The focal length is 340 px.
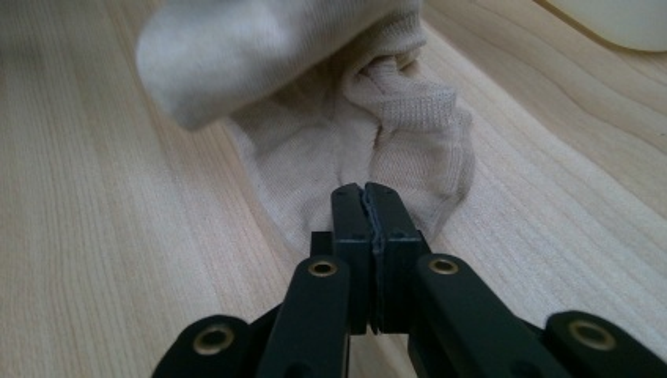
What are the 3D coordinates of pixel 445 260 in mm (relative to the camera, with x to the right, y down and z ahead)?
(20, 13, 61)

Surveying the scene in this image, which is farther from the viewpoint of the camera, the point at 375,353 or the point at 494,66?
the point at 494,66

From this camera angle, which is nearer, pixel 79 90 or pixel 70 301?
pixel 70 301

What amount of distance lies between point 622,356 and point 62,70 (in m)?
0.24

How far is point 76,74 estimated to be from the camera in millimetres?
172

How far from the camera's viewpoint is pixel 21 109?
0.549 ft

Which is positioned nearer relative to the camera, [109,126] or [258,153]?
[258,153]

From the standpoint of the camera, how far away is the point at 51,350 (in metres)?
0.12

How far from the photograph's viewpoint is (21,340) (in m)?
0.12

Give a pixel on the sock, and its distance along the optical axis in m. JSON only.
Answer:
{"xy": [315, 142], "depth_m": 0.114}

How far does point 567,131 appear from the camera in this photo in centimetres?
12.1

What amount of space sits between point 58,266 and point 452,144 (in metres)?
0.15

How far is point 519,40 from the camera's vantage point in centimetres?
14.0

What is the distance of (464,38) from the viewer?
0.14 meters

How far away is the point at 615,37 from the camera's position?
0.13 metres

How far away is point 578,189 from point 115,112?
190 mm

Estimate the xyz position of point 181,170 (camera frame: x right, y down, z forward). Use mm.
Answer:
(-61, -7, 137)

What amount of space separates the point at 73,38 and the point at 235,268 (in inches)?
6.63
